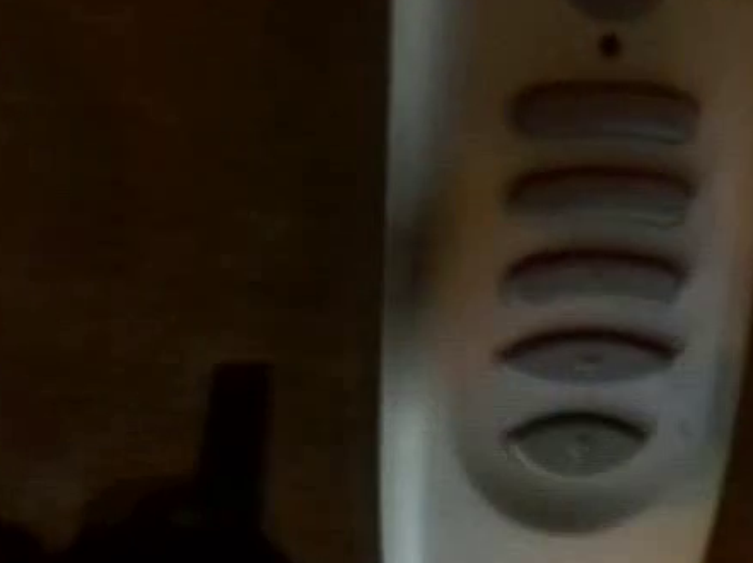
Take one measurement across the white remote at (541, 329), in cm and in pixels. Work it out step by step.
True size ≈ 5.1 cm
Endpoints: (385, 324), (745, 337)
Size in the image = √((745 − 385)² + (337 − 324)²) = 360 px
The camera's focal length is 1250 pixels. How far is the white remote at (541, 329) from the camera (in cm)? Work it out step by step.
Distance from the camera = focal length × true size ÷ size in the image = 1250 × 5.1 ÷ 360 = 17.7 cm
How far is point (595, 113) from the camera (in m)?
0.17
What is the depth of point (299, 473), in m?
0.20
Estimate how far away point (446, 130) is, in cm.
17.0
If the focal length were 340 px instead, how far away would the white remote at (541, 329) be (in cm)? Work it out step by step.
Distance from the camera = focal length × true size ÷ size in the image = 340 × 5.1 ÷ 360 = 4.8 cm
